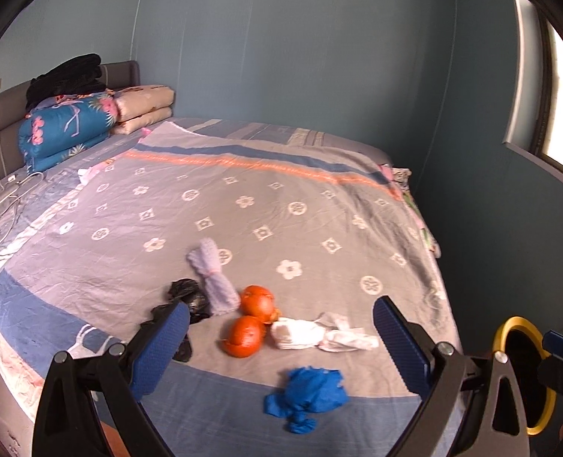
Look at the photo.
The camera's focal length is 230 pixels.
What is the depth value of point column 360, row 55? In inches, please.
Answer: The camera is 46.3 in from point column 360, row 55.
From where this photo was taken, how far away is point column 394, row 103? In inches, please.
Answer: Somewhere near 50.9 in.
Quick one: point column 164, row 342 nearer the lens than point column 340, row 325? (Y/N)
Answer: Y
